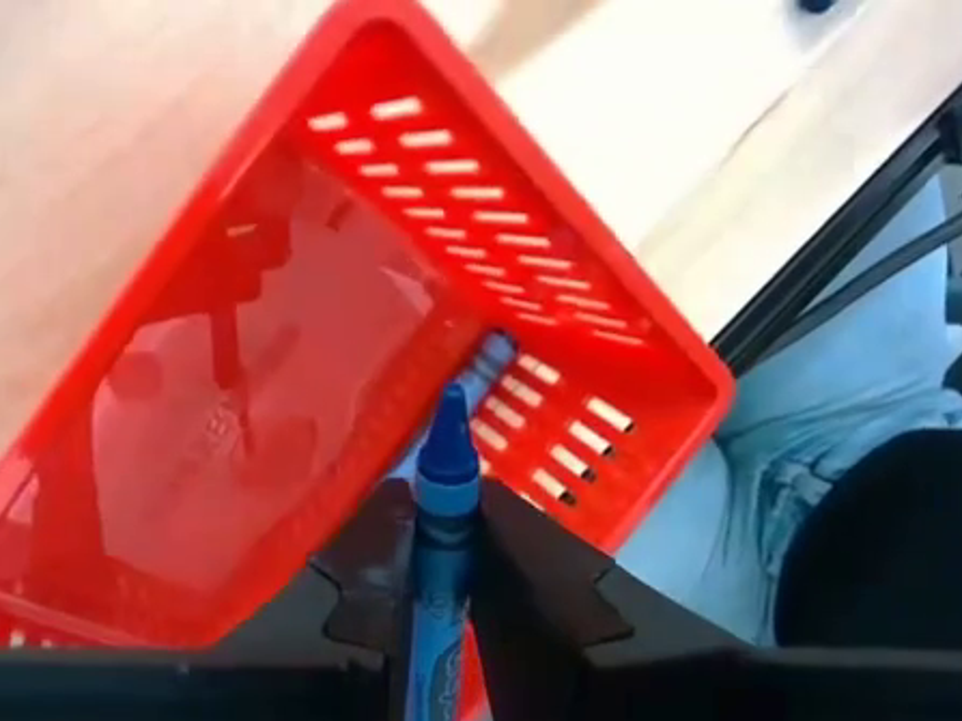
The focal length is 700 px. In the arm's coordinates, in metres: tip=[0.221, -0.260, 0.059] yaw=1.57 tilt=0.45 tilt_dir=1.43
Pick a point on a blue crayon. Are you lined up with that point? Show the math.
Blue crayon: at (442, 517)
Where the gripper would land: (300, 372)
Error right in the picture ~ -0.008 m, ignoring height (the point only appears right of the landing spot because of the viewpoint)
Error up in the picture ~ 0.010 m, ignoring height (the point only appears below the landing spot because of the viewpoint)
Picture right, in the arm's axes = (cos(yaw), sin(yaw)) = (cos(1.57), sin(1.57)) = (0.001, 1.000)
Picture up, in the arm's axes = (-sin(yaw), cos(yaw)) = (-1.000, 0.001)
Move = error right * picture right + error up * picture up = -0.008 * (0.001, 1.000) + 0.010 * (-1.000, 0.001) = (-0.010, -0.008) m
Goal = tip + move = (0.221, -0.260) + (-0.010, -0.008) = (0.211, -0.268) m
Distance to move = sqrt((-0.010)**2 + (-0.008)**2) = 0.013 m
Lined up (within 0.02 m)? 0.013 < 0.02, so yes
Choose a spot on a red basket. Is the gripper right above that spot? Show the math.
Red basket: at (590, 366)
Where the gripper would land: (300, 372)
Error right in the picture ~ 0.061 m
Error up in the picture ~ 0.002 m
Picture right, in the arm's axes = (cos(yaw), sin(yaw)) = (cos(1.57), sin(1.57)) = (0.001, 1.000)
Picture up, in the arm's axes = (-sin(yaw), cos(yaw)) = (-1.000, 0.001)
Move = error right * picture right + error up * picture up = 0.061 * (0.001, 1.000) + 0.002 * (-1.000, 0.001) = (-0.002, 0.061) m
Goal = tip + move = (0.221, -0.260) + (-0.002, 0.061) = (0.219, -0.199) m
Distance to move = sqrt((-0.002)**2 + 0.061**2) = 0.061 m
Lined up (within 0.02 m)? 0.061 >= 0.02, so no
